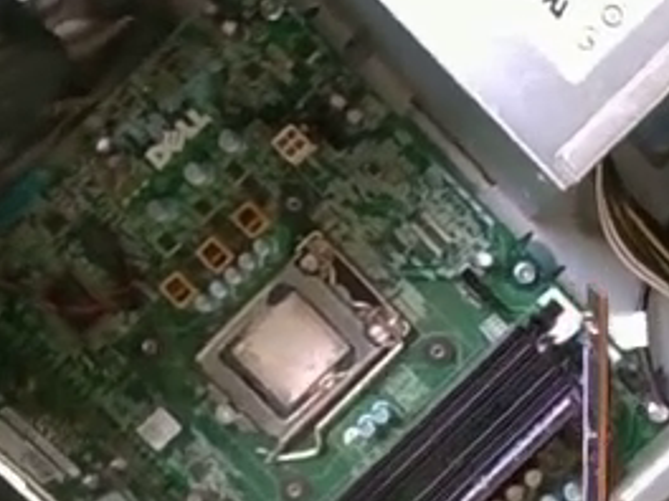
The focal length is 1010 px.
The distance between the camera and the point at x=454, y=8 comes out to 9.0 in.
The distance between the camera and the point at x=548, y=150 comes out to 8.9 in.
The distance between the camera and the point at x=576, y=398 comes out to 13.4 in.
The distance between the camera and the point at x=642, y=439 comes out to 14.1 in.
